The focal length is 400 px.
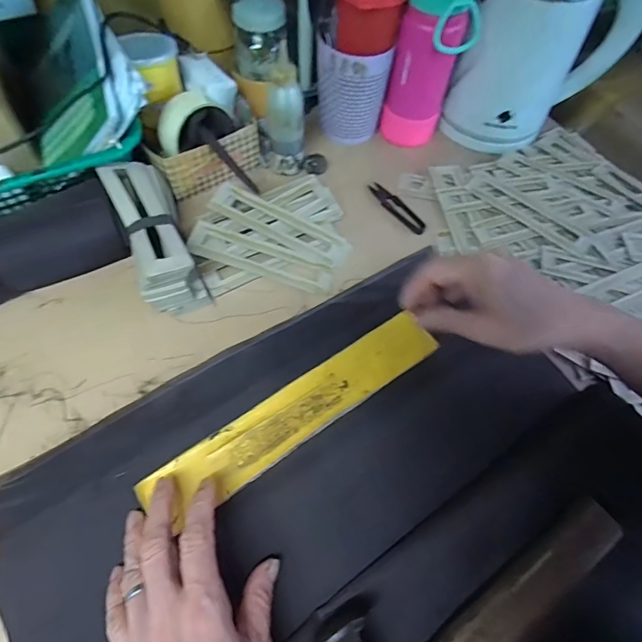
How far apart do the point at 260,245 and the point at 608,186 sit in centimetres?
45.9

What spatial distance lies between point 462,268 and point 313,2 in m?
0.364

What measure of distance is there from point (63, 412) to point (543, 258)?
52.4 cm

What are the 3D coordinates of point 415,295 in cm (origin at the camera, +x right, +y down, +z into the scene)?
(7.9, -2.2, 33.8)

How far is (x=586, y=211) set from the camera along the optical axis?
1.651ft

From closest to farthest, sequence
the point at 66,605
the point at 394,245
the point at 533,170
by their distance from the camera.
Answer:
the point at 66,605
the point at 394,245
the point at 533,170

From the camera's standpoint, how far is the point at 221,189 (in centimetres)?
46.4

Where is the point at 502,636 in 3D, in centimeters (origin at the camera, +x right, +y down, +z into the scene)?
(10.9, 19.0, 24.4)

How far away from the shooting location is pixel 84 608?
27.3cm

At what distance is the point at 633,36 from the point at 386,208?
1.147ft

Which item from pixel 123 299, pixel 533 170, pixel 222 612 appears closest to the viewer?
pixel 222 612

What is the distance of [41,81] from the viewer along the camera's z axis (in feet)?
1.573

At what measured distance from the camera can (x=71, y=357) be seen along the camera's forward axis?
392 mm

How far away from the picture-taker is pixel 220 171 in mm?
495

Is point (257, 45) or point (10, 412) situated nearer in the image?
point (10, 412)

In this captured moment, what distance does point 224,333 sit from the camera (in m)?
0.405

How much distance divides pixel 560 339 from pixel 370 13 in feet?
1.322

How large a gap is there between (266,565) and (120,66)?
0.456 meters

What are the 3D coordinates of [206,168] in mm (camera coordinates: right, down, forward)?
(-135, -181, 479)

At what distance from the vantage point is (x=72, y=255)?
0.401 metres

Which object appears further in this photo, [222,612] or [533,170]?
[533,170]

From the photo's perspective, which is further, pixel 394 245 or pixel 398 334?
pixel 394 245

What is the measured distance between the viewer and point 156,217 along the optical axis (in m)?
0.403
